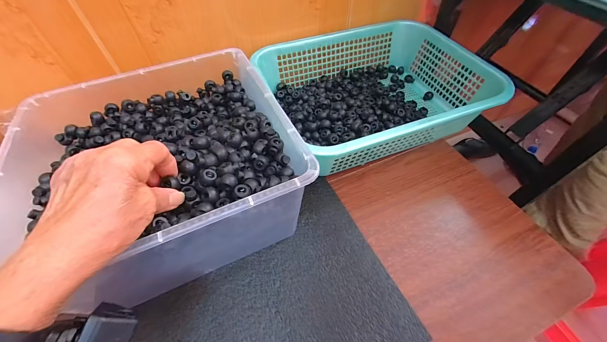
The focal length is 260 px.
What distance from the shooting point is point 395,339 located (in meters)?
0.28

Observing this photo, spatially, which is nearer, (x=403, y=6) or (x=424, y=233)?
(x=424, y=233)

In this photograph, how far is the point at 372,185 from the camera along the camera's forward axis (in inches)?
16.42

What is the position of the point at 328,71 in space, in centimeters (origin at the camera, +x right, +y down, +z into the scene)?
(5.5, -21.5, 55.5)

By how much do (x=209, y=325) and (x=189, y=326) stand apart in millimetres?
24

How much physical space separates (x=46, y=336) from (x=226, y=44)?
46.0 cm

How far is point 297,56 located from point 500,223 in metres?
0.45

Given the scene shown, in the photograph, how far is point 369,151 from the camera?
0.40 meters

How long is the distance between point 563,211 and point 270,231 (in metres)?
0.67

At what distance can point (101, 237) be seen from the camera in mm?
165

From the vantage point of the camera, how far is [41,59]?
391mm

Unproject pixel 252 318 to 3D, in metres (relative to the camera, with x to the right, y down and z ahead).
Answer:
(-0.059, 0.171, 0.297)

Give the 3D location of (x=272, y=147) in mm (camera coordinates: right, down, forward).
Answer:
(-36, -28, 304)

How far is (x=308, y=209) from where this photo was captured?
38.4 cm

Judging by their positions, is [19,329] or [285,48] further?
[285,48]

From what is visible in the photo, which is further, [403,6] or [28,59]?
[403,6]

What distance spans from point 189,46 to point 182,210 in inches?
12.80

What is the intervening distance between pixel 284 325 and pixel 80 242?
0.725 feet

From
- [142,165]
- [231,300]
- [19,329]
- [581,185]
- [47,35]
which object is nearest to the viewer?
[19,329]

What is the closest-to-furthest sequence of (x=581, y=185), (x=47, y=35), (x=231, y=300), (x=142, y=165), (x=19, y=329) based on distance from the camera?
1. (x=19, y=329)
2. (x=142, y=165)
3. (x=231, y=300)
4. (x=47, y=35)
5. (x=581, y=185)

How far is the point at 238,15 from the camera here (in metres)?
0.45

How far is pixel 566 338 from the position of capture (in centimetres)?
60.2

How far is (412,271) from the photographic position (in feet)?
1.12
